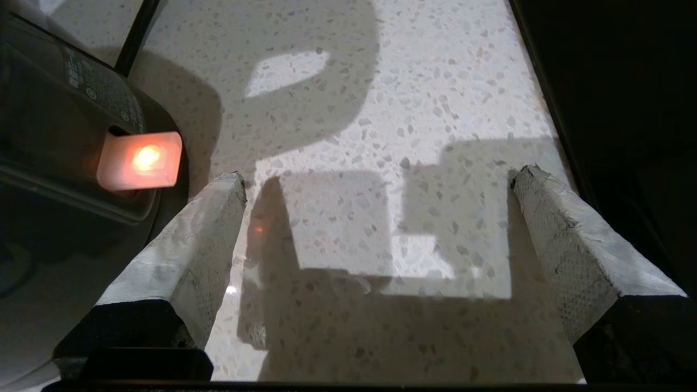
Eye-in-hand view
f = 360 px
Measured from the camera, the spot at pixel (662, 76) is 12.0 centimeters away.
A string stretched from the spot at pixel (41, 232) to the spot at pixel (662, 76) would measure 19.5 centimeters.
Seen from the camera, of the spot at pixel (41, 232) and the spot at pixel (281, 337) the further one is the spot at pixel (281, 337).
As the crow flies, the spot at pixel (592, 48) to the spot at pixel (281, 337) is 15.2 centimeters.
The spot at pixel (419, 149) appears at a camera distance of 13.3 centimeters.
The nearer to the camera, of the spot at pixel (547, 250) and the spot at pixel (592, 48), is the spot at pixel (547, 250).
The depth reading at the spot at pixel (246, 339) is 12.3 centimeters.
